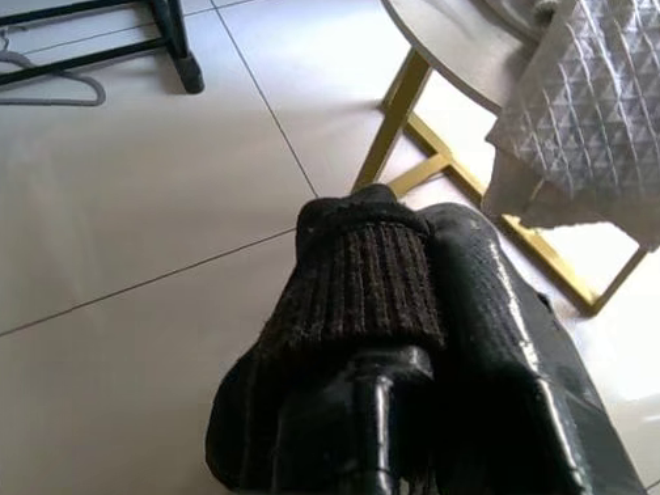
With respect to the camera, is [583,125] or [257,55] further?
[257,55]

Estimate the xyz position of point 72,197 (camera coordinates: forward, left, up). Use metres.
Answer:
(0.846, 0.423, 0.083)

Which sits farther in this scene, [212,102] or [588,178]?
[212,102]

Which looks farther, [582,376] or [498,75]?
[498,75]

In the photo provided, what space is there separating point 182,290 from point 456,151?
0.56 m

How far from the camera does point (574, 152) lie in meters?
0.40

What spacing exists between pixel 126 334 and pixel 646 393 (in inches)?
31.49

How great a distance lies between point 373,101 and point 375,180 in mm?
275

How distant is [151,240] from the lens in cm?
82.7

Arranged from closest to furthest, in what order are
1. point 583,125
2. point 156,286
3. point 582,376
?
point 582,376 < point 583,125 < point 156,286

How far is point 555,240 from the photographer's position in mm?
910

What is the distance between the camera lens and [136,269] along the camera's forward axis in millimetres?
804

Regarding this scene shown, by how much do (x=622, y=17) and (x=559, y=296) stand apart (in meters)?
0.55

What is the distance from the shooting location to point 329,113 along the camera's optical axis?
97.9 cm

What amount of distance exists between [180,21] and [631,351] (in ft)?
3.06

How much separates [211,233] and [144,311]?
0.16 meters

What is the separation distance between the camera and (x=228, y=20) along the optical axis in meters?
1.07

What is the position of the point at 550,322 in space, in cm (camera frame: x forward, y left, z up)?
(8.5, -3.6, -1.2)

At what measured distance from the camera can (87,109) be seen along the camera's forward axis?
36.41 inches

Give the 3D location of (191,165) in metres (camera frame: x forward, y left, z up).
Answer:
(0.895, 0.239, 0.141)

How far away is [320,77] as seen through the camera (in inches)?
40.05

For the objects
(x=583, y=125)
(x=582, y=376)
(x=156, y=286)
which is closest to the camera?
(x=582, y=376)

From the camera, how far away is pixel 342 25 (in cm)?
109.3
